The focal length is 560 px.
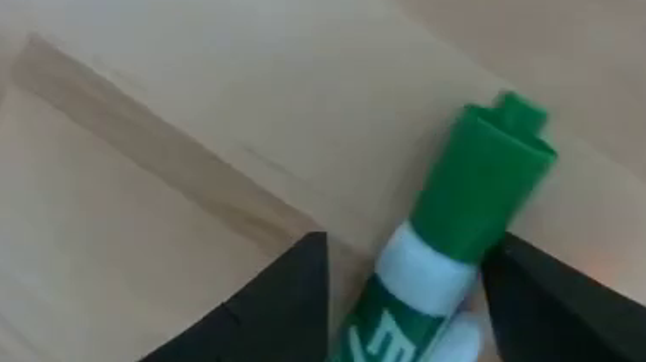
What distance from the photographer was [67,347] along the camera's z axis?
0.430ft

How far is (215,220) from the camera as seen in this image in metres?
0.11

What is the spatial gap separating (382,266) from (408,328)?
0.01 metres

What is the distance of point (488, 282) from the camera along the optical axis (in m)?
0.10

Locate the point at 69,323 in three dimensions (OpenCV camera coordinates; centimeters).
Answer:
(-5.6, 3.2, 12.9)

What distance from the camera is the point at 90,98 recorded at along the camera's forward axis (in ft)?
0.36

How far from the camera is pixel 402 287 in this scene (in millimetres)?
96

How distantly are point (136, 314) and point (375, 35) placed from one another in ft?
0.26

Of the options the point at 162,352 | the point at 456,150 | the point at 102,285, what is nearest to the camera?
the point at 162,352

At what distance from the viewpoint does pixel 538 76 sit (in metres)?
0.09

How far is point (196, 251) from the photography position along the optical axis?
116 millimetres

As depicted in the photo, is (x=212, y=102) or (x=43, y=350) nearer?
(x=212, y=102)

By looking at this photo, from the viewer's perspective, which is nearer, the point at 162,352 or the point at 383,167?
the point at 162,352

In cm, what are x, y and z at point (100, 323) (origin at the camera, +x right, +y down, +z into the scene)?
(-4.8, 3.1, 12.7)

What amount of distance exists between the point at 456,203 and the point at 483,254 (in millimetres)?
12

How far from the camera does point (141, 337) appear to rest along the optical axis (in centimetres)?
12.6

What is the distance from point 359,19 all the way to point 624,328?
2.45 inches

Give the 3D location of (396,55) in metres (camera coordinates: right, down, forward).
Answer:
(0.013, -0.022, 0.096)

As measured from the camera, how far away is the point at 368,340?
0.10 meters

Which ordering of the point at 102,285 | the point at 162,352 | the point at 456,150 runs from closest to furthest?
1. the point at 162,352
2. the point at 456,150
3. the point at 102,285

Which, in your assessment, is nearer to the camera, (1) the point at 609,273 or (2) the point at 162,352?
(2) the point at 162,352

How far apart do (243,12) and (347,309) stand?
6.0 centimetres

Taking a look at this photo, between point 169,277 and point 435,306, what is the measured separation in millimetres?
56
